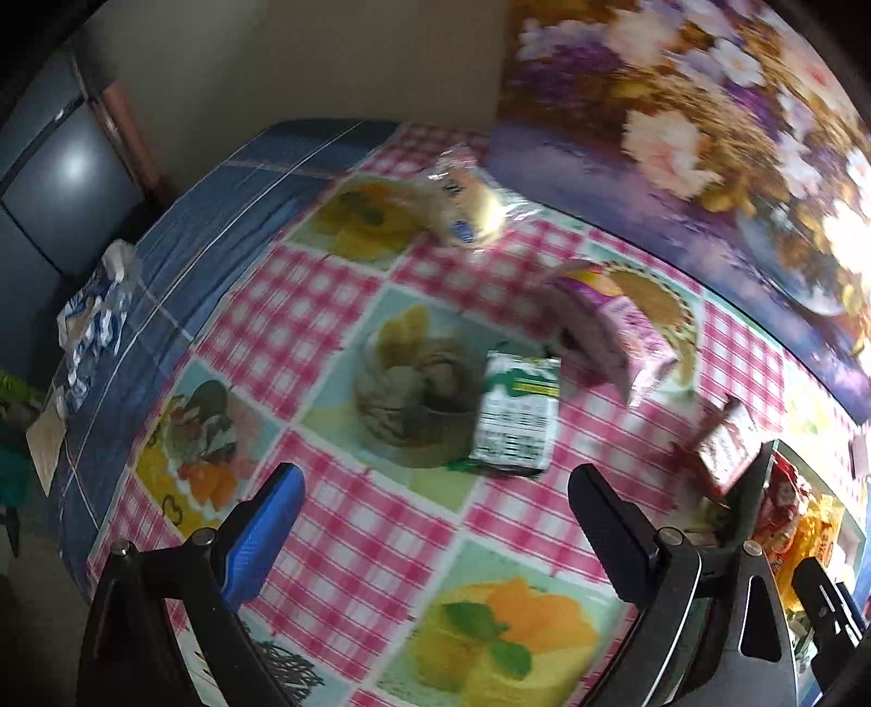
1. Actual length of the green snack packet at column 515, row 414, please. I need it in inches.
It comes to about 2.5 in.
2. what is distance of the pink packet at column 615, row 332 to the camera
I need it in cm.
Roughly 17.3 cm from the viewpoint.
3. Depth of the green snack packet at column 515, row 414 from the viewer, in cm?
That's 17.0 cm.
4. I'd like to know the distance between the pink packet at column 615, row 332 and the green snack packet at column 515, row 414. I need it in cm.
approx 7.8 cm
